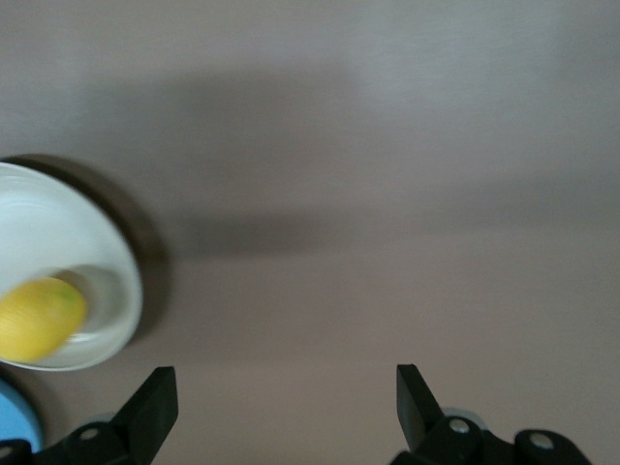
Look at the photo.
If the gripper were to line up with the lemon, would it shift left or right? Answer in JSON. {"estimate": "left"}
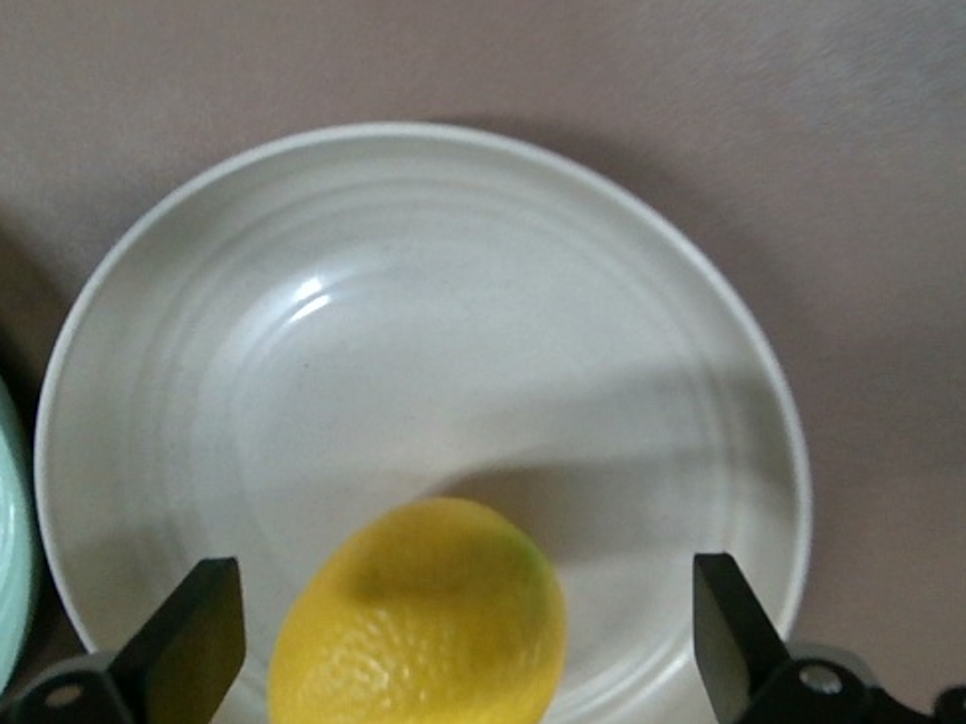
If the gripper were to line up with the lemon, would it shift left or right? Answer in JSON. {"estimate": "left"}
